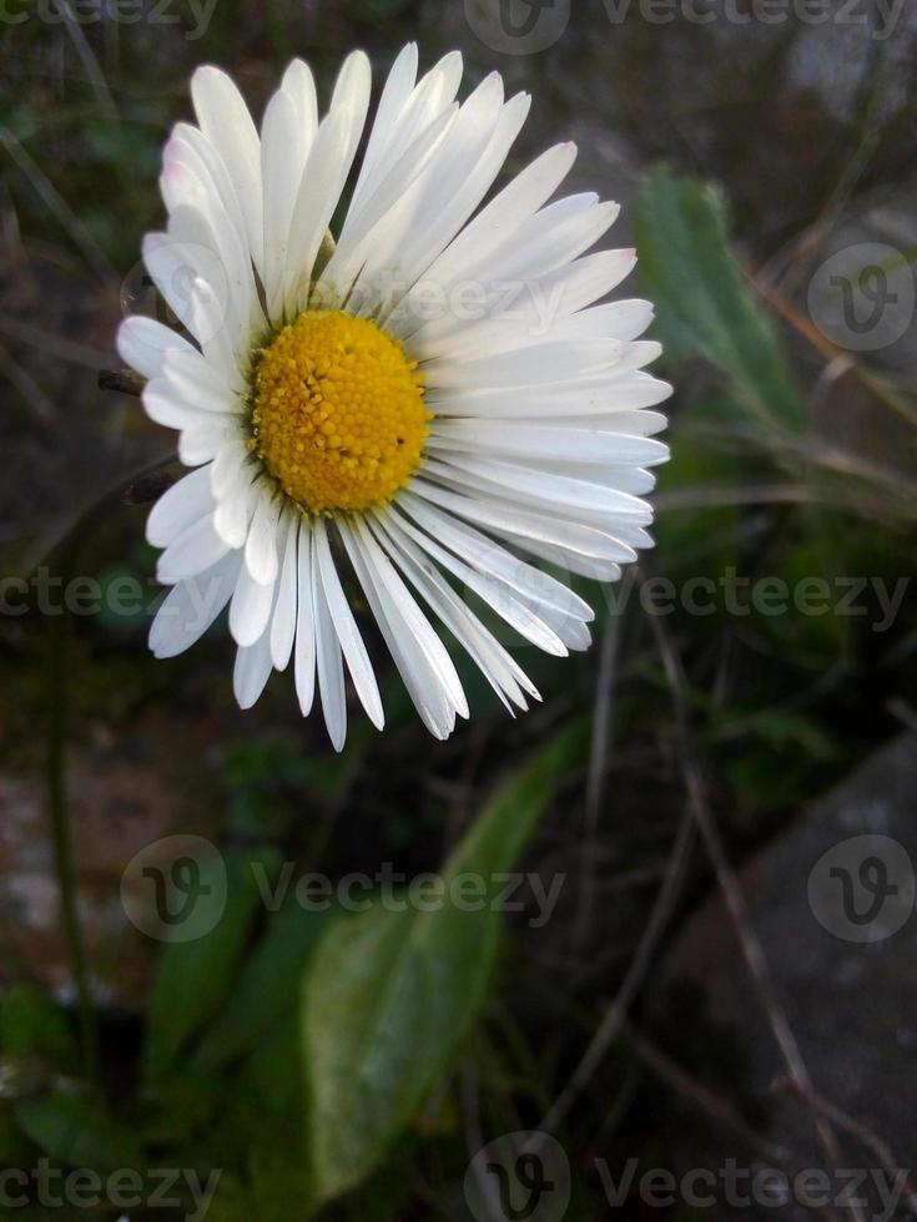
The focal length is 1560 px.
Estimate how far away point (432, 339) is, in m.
0.065
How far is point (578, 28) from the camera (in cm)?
10.0
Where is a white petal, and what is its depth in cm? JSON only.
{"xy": [547, 443], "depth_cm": 6.3}
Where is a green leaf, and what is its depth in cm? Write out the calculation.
Location: (407, 989)
Edge pixels: (317, 1195), (564, 735)
Span in pixels = √((564 − 317)² + (1195 − 735)²) = 522 px
Actual span ≈ 2.6 cm
Distance = focal length × actual span / span in pixels = 1560 × 2.6 / 522 = 7.8 cm
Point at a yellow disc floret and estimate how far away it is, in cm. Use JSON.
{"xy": [337, 413], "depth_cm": 6.0}
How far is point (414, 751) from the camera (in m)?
0.089
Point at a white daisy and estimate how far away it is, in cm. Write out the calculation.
Location: (388, 389)
Edge pixels: (353, 55), (433, 733)
Span in pixels = √((433 − 353)² + (733 − 55)²) = 683 px
Actual span ≈ 2.6 cm
Distance = focal length × actual span / span in pixels = 1560 × 2.6 / 683 = 5.9 cm
